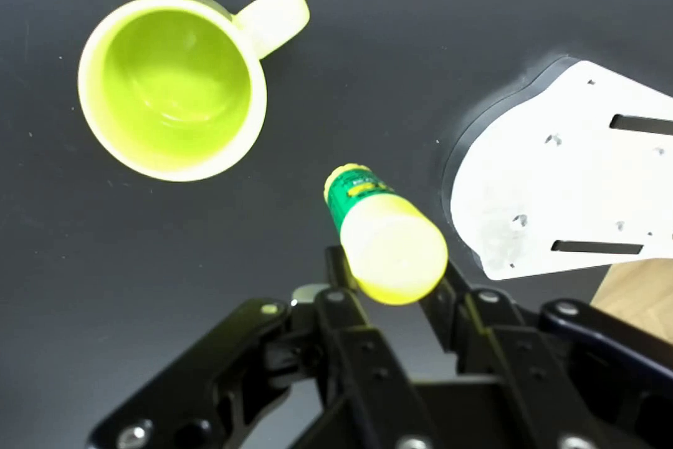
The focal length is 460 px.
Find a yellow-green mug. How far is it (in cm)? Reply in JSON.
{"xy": [172, 93], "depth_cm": 30.4}
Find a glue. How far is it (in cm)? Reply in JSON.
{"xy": [394, 246], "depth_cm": 14.5}
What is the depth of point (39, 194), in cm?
32.9
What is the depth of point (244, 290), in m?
0.402
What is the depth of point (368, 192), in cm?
18.0
